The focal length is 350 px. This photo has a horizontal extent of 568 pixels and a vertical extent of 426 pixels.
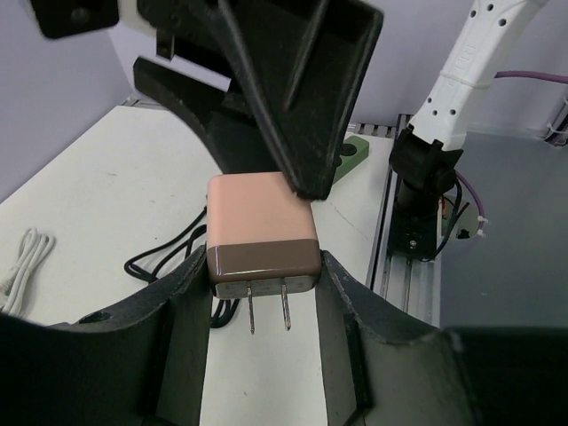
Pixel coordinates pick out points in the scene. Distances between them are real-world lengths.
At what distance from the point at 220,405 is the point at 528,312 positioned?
1.327ft

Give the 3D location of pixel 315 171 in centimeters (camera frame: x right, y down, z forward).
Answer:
(1.2, -1.5, 12.3)

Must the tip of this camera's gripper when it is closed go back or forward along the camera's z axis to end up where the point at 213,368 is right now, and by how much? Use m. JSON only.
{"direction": "forward", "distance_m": 0.279}

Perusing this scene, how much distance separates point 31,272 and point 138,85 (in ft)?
1.629

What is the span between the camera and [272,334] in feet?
1.489

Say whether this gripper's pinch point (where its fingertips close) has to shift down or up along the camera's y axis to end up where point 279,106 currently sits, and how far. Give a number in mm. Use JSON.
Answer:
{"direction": "up", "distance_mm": 58}

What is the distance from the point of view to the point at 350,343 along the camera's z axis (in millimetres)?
75

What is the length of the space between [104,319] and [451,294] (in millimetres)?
488

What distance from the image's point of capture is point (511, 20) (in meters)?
0.352

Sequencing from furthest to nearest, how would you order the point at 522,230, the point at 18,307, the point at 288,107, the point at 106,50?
the point at 106,50
the point at 522,230
the point at 18,307
the point at 288,107

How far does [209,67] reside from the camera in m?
0.196

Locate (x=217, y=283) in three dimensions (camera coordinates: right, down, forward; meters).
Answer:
(-0.022, 0.023, 0.119)

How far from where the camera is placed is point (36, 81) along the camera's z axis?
0.688 m

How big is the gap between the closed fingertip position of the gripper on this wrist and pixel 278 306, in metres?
0.348

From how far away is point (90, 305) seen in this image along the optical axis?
0.500m

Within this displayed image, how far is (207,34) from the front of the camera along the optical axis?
164 millimetres

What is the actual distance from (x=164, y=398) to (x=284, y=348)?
1.259 ft

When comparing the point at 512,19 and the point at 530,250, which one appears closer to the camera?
the point at 512,19

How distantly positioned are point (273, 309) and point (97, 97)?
70.6 cm

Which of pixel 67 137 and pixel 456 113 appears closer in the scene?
pixel 456 113

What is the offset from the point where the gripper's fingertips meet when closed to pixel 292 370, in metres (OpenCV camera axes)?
(0.018, 0.171, 0.272)

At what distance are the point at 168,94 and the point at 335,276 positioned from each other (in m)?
0.134

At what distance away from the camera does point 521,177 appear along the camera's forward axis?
612mm

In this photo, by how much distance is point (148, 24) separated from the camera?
0.170 m

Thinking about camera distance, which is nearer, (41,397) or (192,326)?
(41,397)

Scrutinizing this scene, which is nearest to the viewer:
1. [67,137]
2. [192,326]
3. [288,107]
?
[192,326]

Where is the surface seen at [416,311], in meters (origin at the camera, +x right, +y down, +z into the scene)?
(0.178, 0.129, 0.460)
